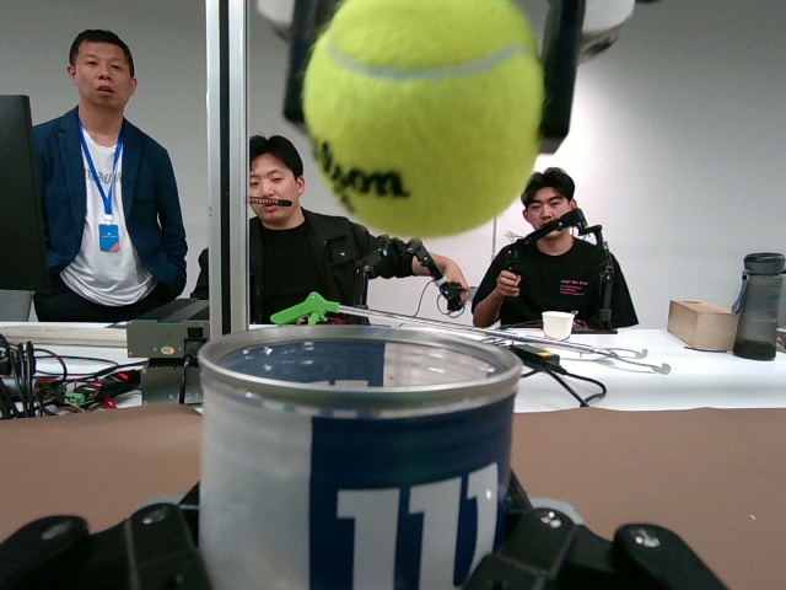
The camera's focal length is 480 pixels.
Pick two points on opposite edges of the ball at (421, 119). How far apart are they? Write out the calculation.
Actual size ≈ 8.6 cm
Edge pixels: (305, 119), (543, 119)
Apparent size = 543 − 305 = 238 px
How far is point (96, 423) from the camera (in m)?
0.568
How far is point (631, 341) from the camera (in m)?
1.232
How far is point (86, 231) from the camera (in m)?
1.504
